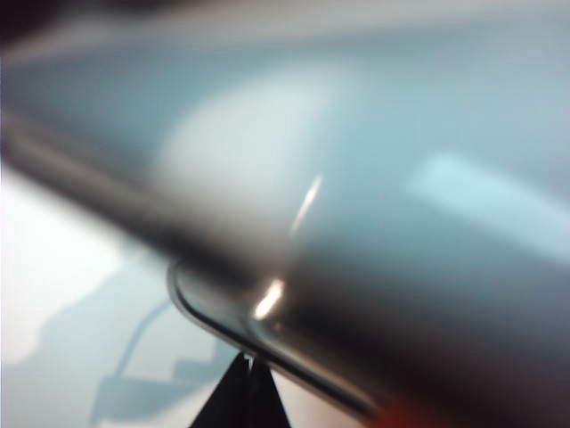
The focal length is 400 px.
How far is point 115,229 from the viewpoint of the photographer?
0.24m

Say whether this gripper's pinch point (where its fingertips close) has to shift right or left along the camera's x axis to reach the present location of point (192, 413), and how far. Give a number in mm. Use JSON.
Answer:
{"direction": "left", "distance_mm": 33}

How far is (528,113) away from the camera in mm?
199

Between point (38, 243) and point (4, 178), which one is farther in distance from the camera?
point (4, 178)

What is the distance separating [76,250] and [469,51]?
25.0 centimetres

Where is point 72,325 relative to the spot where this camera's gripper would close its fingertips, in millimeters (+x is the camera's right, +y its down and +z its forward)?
(-105, 22, 117)

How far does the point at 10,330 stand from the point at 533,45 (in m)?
0.32

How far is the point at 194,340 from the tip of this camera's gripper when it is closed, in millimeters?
104

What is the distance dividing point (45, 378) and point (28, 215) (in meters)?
0.11

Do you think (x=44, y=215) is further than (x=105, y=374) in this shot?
Yes

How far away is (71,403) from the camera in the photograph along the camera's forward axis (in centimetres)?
19.2

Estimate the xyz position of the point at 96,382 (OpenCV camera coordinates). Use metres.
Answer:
(-0.092, 0.081, 0.194)

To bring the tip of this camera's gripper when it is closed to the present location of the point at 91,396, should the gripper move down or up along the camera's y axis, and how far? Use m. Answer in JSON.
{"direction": "down", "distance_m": 0.049}

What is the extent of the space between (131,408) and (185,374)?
29mm

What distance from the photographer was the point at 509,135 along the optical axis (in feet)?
0.64

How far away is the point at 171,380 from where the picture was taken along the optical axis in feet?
0.60

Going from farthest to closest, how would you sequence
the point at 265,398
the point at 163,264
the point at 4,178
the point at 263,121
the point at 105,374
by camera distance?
1. the point at 4,178
2. the point at 263,121
3. the point at 163,264
4. the point at 105,374
5. the point at 265,398

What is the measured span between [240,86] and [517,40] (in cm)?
16.1

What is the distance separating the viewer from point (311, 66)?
254 millimetres

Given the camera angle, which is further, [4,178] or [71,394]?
[4,178]

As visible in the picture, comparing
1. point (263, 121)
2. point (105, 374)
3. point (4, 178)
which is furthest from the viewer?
point (4, 178)

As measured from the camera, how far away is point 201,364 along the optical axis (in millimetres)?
184

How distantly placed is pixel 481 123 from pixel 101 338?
8.59 inches

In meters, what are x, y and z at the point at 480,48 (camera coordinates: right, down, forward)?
(0.105, -0.090, 0.224)

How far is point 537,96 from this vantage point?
0.20 m

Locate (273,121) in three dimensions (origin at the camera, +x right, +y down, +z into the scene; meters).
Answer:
(-0.010, -0.054, 0.241)

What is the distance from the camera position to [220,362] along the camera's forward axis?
0.18 m
